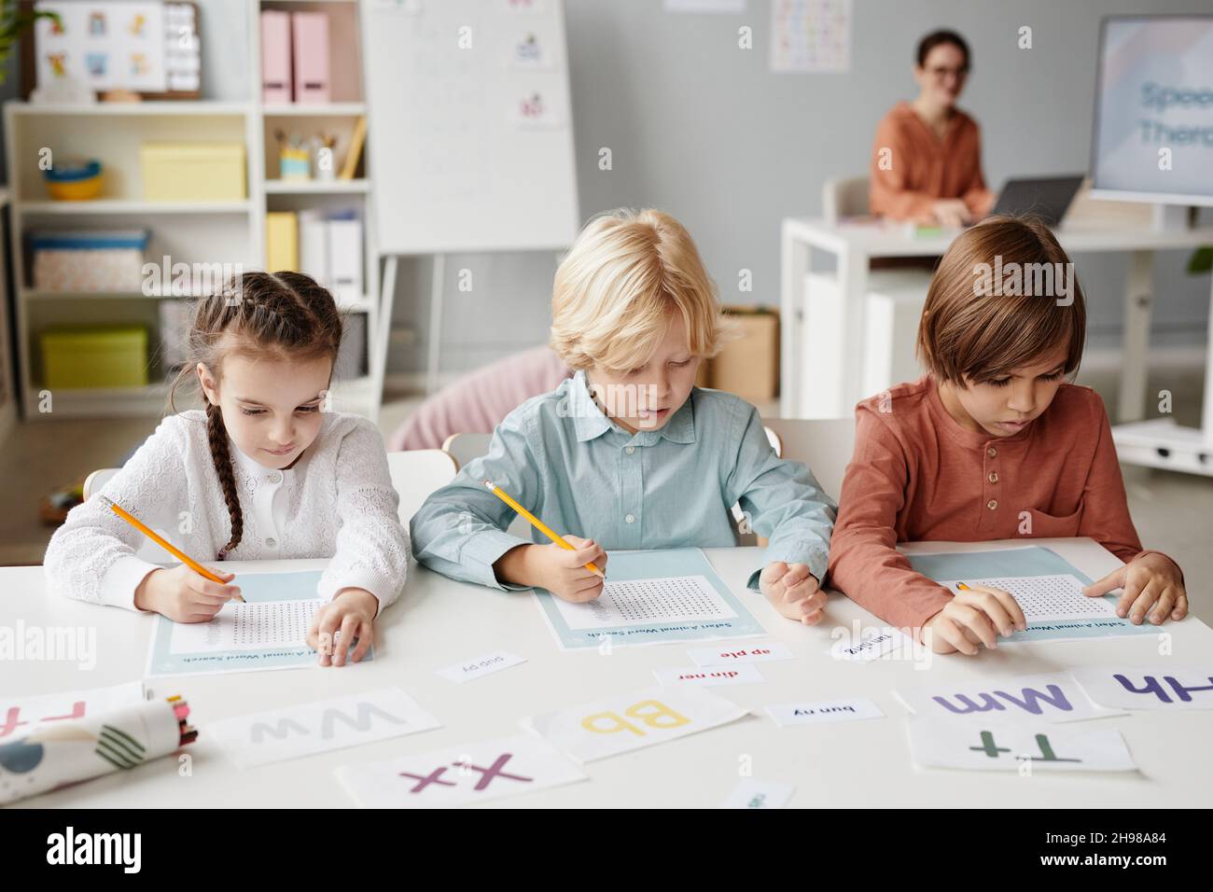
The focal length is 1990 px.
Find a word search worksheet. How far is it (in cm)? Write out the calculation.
Pixel: (1032, 592)
Endpoints: (906, 555), (1153, 633)
Size in pixels = sqrt((1153 - 906)^2 + (633 - 555)^2) = 259 px
True size ≈ 25.6 cm
Distance from the camera = focal length * true size / size in pixels = 1990 * 25.6 / 259 = 196.7 cm
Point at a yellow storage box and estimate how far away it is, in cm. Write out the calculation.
Pixel: (95, 357)
Endpoints: (43, 358), (146, 355)
Size in pixels = sqrt((146 - 43)^2 + (358 - 355)^2) = 103 px
True size ≈ 24.3 cm
Distance from the camera = focal length * true size / size in pixels = 1990 * 24.3 / 103 = 469.5 cm
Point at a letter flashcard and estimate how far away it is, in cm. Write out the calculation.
Pixel: (459, 775)
Endpoints: (342, 786), (580, 768)
Size in pixels = sqrt((580 - 342)^2 + (786 - 768)^2) = 239 px
True size ≈ 18.6 cm
Distance from the camera = focal length * true size / size in pixels = 1990 * 18.6 / 239 = 154.9 cm
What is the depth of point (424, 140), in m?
4.62
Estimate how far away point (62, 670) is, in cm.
171.7
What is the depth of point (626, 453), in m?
2.16
